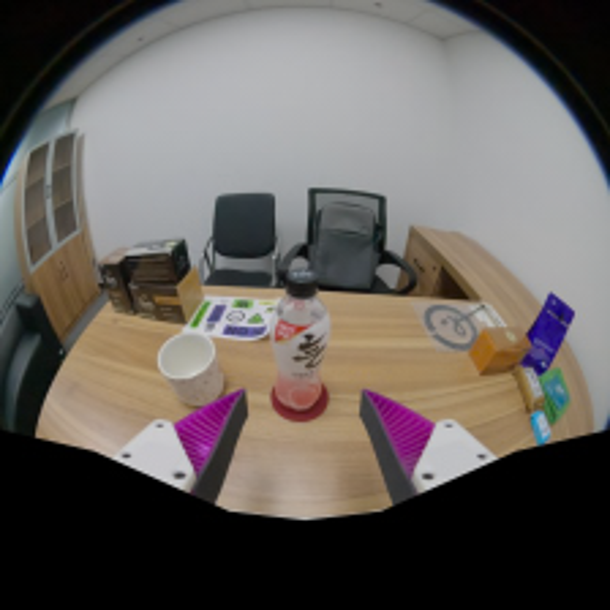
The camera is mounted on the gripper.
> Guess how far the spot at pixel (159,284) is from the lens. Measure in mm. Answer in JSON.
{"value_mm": 423}
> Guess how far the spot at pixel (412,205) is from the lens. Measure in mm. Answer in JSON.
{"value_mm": 1442}
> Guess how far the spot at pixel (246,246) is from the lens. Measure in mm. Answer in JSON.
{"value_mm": 1346}
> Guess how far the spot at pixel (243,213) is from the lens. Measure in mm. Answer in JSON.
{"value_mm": 1289}
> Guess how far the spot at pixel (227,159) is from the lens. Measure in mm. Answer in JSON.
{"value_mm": 1295}
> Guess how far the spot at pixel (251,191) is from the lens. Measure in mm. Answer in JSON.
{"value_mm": 1434}
